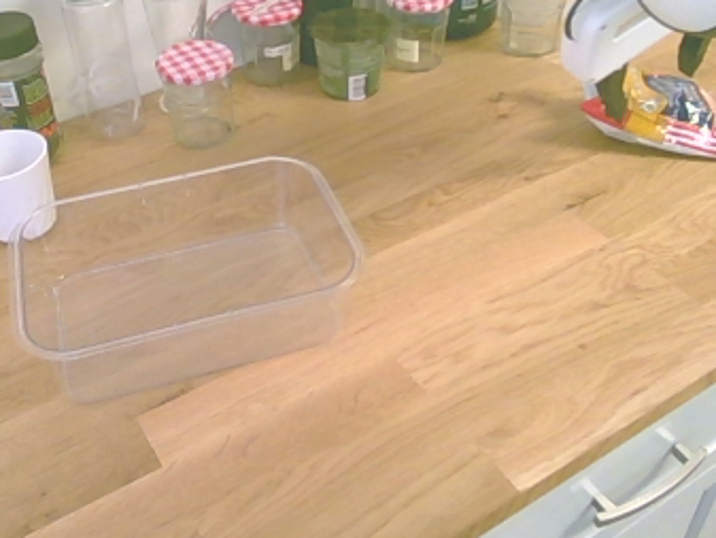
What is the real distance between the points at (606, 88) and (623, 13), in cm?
11.5
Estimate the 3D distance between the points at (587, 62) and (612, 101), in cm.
10.6
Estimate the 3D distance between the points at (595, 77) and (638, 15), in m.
0.058
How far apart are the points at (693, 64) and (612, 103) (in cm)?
9.3
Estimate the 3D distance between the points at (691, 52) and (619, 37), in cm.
15.0
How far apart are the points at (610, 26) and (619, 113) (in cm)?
14.0
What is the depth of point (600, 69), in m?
0.694
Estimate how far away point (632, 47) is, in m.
0.697
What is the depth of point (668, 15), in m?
0.529
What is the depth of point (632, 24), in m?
0.680
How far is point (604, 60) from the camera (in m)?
0.689
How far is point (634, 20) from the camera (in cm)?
67.8
